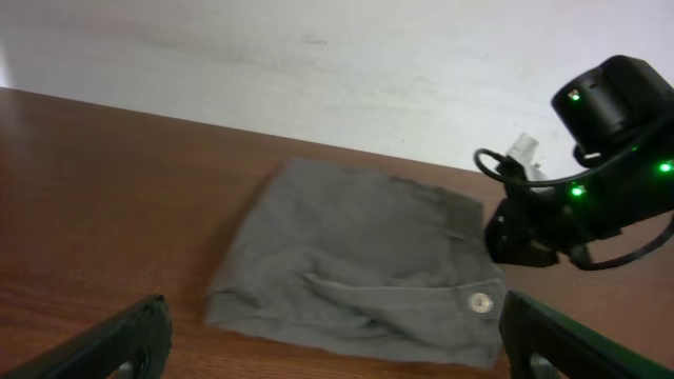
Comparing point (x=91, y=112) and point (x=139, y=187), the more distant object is point (x=91, y=112).
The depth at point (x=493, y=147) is 623 millimetres.
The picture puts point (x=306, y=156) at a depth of 563 millimetres.
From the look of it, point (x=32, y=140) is 451 millimetres from the camera.
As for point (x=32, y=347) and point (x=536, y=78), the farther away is point (x=536, y=78).
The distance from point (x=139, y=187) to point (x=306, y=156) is 249 millimetres.
